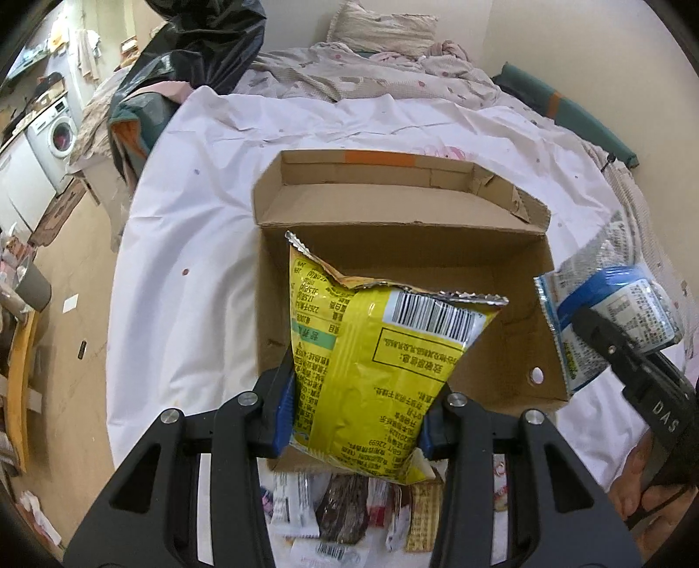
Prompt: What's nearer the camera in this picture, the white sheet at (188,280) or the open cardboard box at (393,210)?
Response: It looks like the open cardboard box is nearer.

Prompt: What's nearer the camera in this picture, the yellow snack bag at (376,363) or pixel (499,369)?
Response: It looks like the yellow snack bag at (376,363) is nearer.

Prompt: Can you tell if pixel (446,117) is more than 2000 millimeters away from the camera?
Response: no

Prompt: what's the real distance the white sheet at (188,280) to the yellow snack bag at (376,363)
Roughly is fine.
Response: I'd say 31 centimeters.

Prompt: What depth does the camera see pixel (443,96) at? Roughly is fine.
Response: Looks like 68 centimeters.

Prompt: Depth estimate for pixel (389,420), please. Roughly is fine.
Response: About 8 centimeters from the camera.

